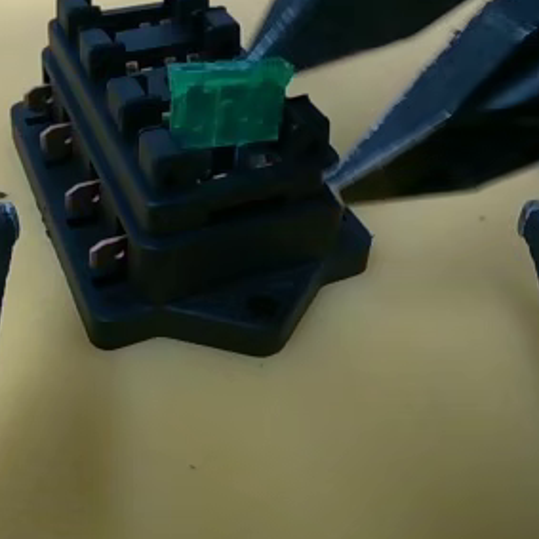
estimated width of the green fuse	18 mm
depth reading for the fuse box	113 mm
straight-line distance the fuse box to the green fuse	14 mm
